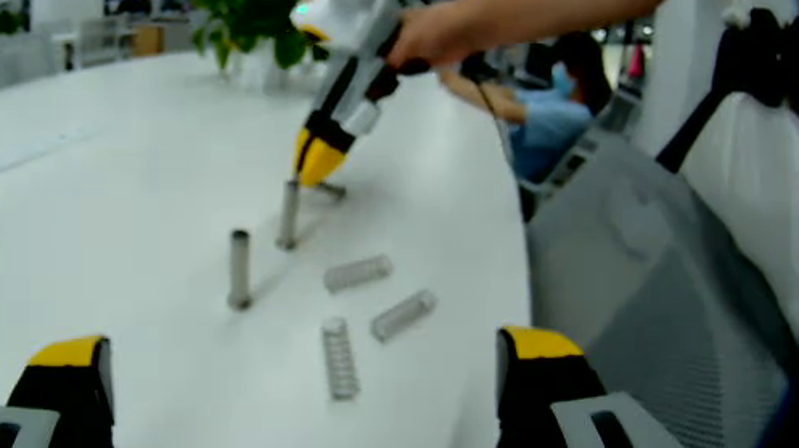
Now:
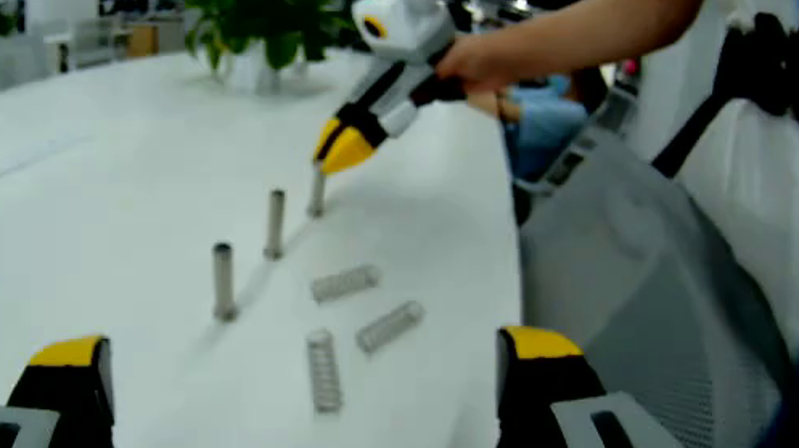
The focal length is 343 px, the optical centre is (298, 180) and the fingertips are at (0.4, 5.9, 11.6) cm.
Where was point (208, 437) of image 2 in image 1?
[220, 427]
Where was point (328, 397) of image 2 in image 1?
[344, 384]
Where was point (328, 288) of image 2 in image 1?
[341, 277]
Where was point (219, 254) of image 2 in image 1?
[236, 241]
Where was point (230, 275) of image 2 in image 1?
[247, 263]
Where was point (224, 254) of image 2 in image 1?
[241, 241]
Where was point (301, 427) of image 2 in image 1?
[315, 416]
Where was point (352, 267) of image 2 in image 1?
[365, 257]
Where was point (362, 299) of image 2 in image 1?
[375, 289]
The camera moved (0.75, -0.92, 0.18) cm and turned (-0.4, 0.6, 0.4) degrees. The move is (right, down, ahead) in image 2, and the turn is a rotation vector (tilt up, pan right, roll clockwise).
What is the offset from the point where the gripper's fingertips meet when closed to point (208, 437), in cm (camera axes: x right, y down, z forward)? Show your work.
Match in image 1: (220, 427)
Lens distortion: too large to triangulate
Estimated depth ~ 13.4 cm
Right of the camera ~ -4.6 cm
Down from the camera ~ 13.2 cm
From the fingertips = (right, down, depth) - fingertips = (-4.6, 13.2, 13.4) - (0.4, 5.9, 11.6) = (-5.0, 7.3, 1.8) cm
Between the fingers? no
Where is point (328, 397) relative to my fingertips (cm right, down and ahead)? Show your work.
Match in image 1: (344, 384)
Lens distortion: too large to triangulate
Estimated depth ~ 16.4 cm
Right of the camera ~ 1.7 cm
Down from the camera ~ 12.2 cm
From the fingertips = (right, down, depth) - fingertips = (1.7, 12.2, 16.4) - (0.4, 5.9, 11.6) = (1.3, 6.3, 4.8) cm
Between the fingers? no
